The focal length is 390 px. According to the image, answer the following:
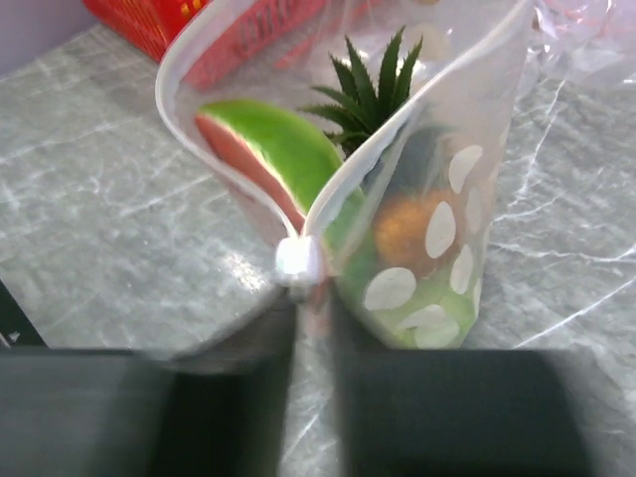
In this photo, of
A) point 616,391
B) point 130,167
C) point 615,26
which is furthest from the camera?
point 615,26

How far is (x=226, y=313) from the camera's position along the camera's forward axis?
0.34 m

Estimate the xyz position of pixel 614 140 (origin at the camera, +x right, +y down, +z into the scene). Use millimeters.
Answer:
(314, -104, 419)

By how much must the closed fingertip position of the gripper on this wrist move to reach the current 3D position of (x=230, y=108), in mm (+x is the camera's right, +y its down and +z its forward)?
(-42, -82, 44)

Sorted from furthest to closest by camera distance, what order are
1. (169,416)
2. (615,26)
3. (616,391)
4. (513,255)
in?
(615,26) > (513,255) > (616,391) > (169,416)

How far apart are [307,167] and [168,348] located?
0.24 meters

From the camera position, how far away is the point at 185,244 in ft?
1.24

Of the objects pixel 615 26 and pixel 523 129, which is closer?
pixel 523 129

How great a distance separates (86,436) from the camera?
3.0 centimetres

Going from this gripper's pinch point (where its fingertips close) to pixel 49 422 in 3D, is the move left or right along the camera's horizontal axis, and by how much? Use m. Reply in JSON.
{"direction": "left", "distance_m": 0.017}

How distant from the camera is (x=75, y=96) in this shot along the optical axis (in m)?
0.48

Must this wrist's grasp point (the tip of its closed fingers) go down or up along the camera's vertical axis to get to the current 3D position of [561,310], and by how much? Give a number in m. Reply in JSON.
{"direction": "down", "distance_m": 0.045}

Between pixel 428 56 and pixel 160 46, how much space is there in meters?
0.32

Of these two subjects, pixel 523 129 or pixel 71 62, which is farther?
pixel 71 62

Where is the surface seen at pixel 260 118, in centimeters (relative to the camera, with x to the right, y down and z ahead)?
(-3.1, -5.7, 18.8)

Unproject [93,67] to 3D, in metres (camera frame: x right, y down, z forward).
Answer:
(-0.307, -0.224, 0.512)

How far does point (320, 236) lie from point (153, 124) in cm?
40.2

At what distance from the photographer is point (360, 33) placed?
1.685ft

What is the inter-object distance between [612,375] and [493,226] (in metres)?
0.15

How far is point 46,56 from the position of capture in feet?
1.73

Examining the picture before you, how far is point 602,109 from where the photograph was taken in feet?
1.44

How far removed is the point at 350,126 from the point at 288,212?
0.352 ft

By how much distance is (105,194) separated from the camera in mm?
411

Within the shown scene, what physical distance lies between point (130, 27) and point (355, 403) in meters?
0.55

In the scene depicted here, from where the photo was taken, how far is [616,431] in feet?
0.94

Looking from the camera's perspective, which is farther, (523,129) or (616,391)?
(523,129)

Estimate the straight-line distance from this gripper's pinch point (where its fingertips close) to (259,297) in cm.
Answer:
20.9
